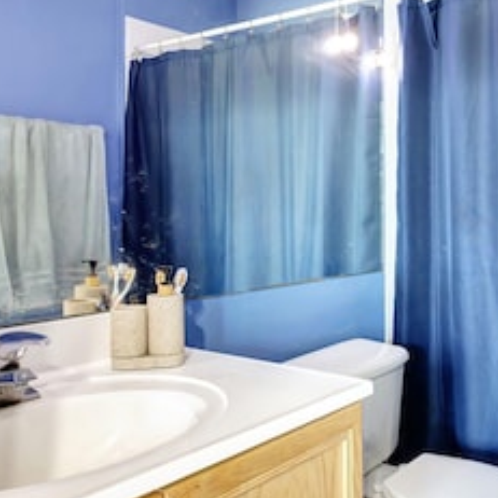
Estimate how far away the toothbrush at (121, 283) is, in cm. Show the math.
Edges: (117, 263), (115, 308)
Real span across the line of sight ≈ 9.1 cm
Span in the image = √((117 - 115)² + (308 - 263)²) = 45 px
Focal length ≈ 590 px
Depth = focal length × real span / span in the image = 590 × 9.1 / 45 = 119.3 cm
